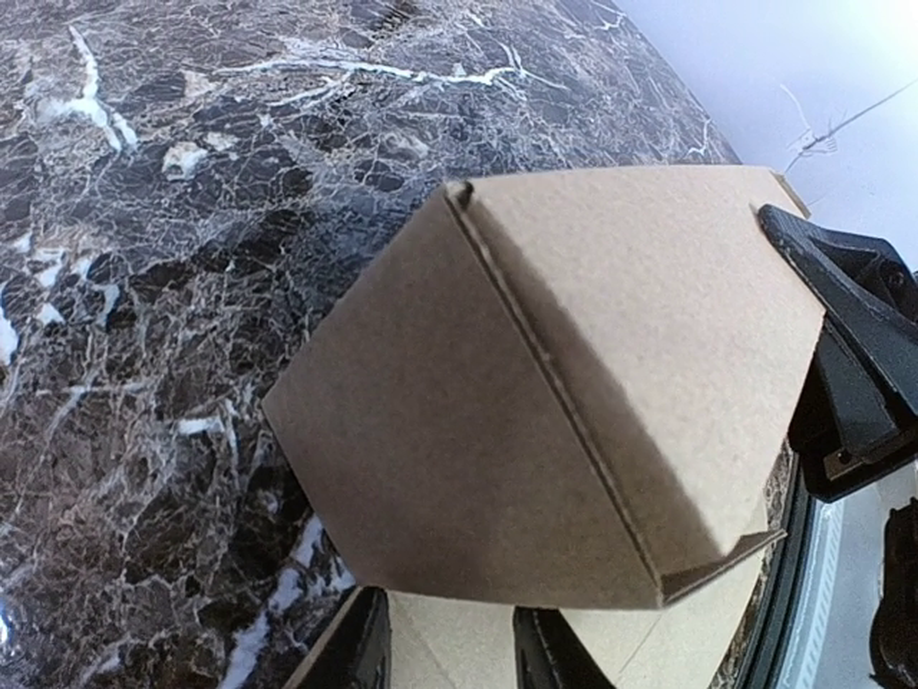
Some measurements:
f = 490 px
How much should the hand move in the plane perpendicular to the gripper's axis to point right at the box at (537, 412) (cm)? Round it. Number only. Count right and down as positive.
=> [1, -6]
